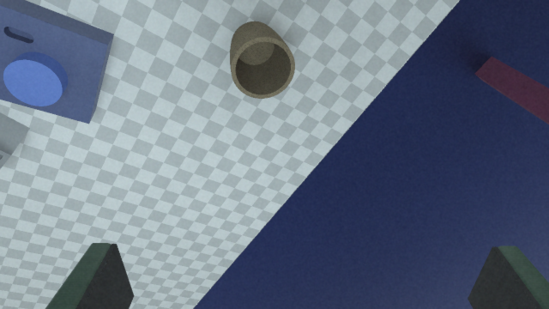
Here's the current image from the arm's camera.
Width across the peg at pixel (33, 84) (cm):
5
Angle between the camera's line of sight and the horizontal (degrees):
51
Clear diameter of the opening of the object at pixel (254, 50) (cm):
6
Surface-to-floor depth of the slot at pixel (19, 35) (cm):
1
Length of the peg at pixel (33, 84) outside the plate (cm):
2
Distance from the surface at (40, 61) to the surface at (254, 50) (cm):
22
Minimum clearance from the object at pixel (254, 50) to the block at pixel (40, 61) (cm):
12
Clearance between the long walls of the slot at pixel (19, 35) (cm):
1
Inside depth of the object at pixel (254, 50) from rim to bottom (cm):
7
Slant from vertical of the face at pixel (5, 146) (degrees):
0
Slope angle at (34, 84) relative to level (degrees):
0
